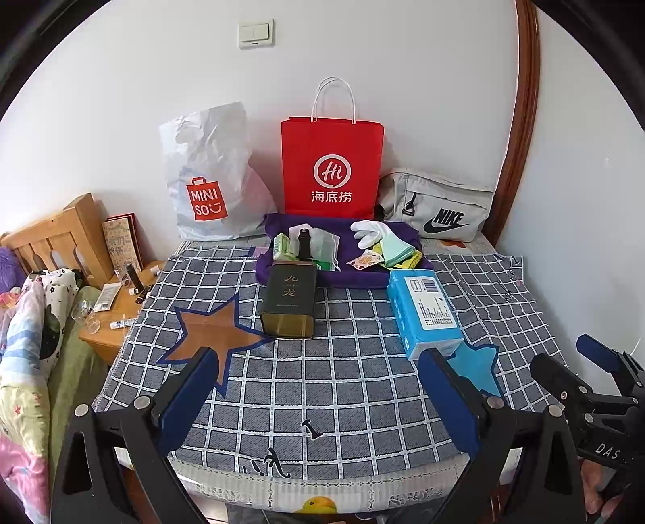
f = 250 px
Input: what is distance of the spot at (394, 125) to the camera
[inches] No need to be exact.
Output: Relative to the camera, the spot at (394, 125) sits at a depth of 22 inches.
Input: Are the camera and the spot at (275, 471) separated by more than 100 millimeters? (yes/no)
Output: yes
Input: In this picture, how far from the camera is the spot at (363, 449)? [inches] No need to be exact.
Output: Seen from the camera, the spot at (363, 449) lies at a depth of 10 inches.
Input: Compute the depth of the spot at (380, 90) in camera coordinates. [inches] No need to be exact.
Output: The camera is separated from the spot at (380, 90) by 19 inches.
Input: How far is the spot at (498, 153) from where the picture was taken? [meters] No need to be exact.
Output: From the viewpoint of this photo, the spot at (498, 153) is 0.58 meters away.
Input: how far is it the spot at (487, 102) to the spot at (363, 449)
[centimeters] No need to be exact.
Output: Measured in 3D, the distance from the spot at (487, 102) to the spot at (363, 449) is 91 centimeters.
